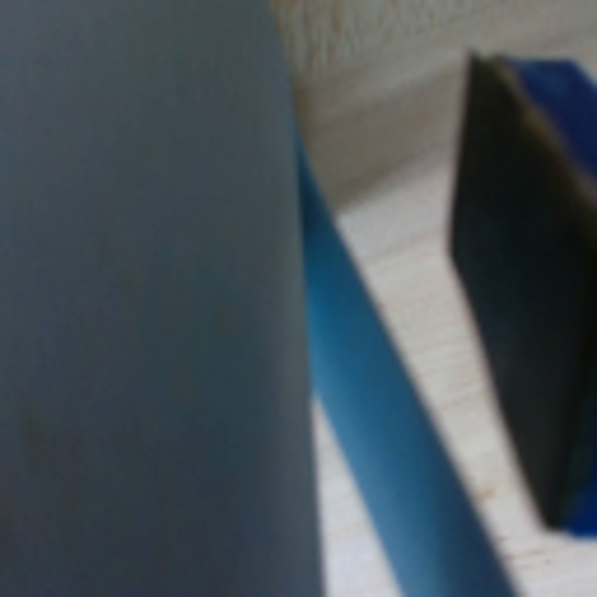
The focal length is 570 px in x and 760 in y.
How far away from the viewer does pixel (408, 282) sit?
~13.4 centimetres
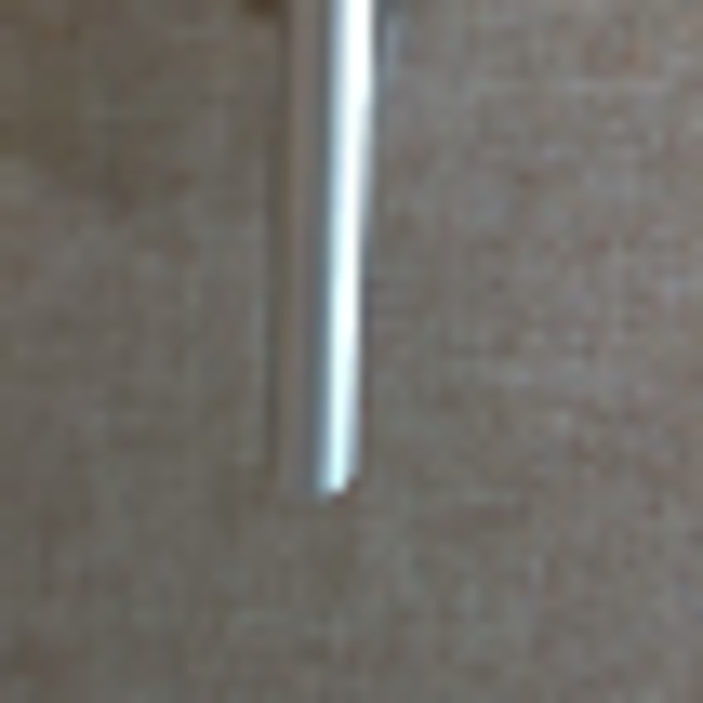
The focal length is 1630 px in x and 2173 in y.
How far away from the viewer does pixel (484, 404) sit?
~27.8 centimetres
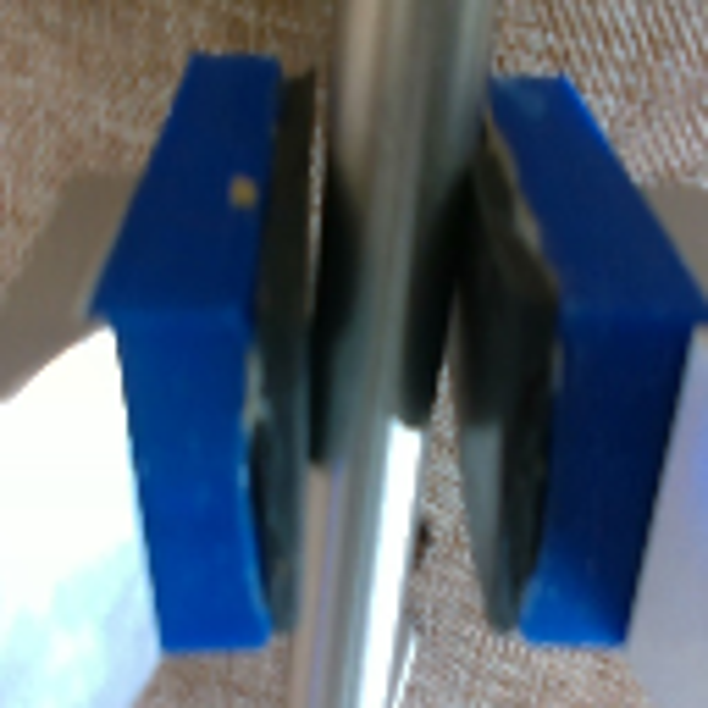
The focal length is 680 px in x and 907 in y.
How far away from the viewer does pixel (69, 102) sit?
~17.0 centimetres
